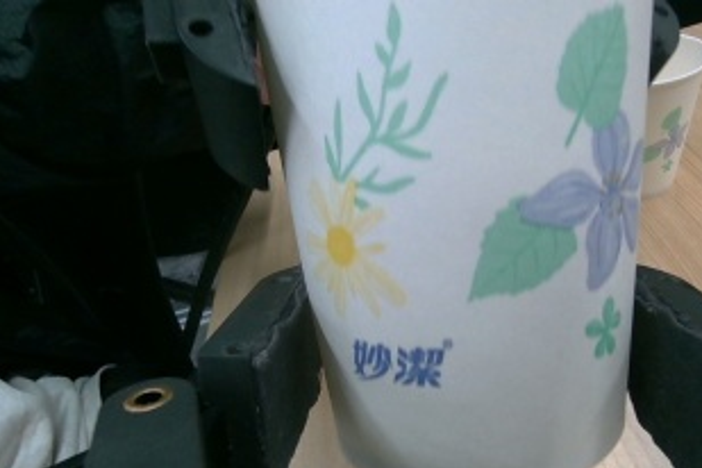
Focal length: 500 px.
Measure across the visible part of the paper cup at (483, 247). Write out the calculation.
Real size ≈ 4.9 cm
Edges: (301, 247), (634, 247)
Size in the image = 634 − 301 = 333 px
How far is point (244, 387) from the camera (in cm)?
6.4
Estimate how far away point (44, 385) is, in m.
0.295
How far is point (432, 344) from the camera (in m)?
0.067
